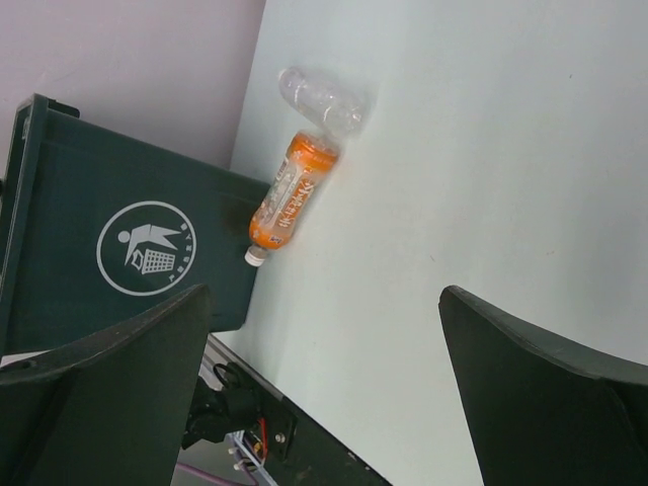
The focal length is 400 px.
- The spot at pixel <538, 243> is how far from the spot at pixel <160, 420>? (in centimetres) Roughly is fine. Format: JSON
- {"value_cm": 34}
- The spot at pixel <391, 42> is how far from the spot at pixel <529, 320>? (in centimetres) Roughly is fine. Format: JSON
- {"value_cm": 38}
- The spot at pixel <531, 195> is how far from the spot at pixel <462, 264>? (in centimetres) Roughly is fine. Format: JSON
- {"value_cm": 9}
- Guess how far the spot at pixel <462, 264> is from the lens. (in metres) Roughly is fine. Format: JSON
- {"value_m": 0.40}
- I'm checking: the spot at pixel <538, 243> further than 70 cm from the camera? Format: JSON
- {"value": false}
